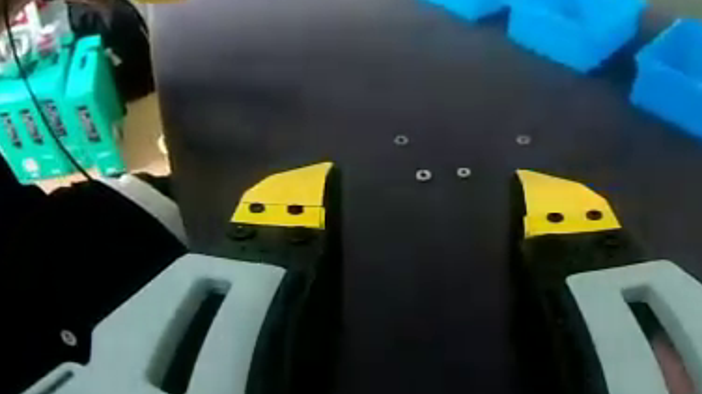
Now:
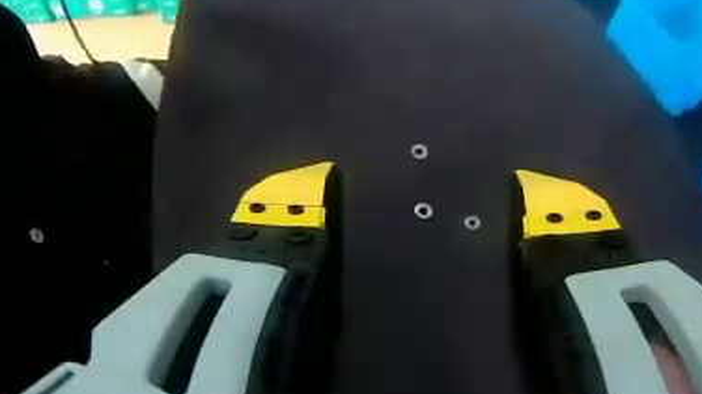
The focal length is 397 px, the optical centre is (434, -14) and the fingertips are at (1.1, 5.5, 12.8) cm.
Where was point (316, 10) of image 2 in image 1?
[279, 71]
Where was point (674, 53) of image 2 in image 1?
[571, 26]
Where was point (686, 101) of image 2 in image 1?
[594, 57]
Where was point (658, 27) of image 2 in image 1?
[551, 14]
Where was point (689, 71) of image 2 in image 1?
[588, 33]
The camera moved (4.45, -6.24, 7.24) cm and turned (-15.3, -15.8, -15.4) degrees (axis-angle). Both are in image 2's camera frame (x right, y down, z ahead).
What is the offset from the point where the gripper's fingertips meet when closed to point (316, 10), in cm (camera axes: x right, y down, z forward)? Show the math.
In image 1: (279, 71)
Lens distortion: too large to triangulate
Depth by eye ≈ 30.4 cm
Right of the camera ≈ -9.4 cm
Down from the camera ≈ 1.9 cm
From the fingertips = (right, down, depth) - fingertips = (-9.4, 1.9, 30.4) - (1.1, 5.5, 12.8) = (-10.5, -3.6, 17.6) cm
Between the fingers? no
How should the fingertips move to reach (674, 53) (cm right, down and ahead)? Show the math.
In image 1: (571, 26)
Lens distortion: too large to triangulate
Depth by eye ≈ 26.9 cm
Right of the camera ≈ 19.0 cm
Down from the camera ≈ 5.2 cm
From the fingertips = (right, down, depth) - fingertips = (19.0, 5.2, 26.9) - (1.1, 5.5, 12.8) = (17.9, -0.3, 14.1) cm
Between the fingers? no
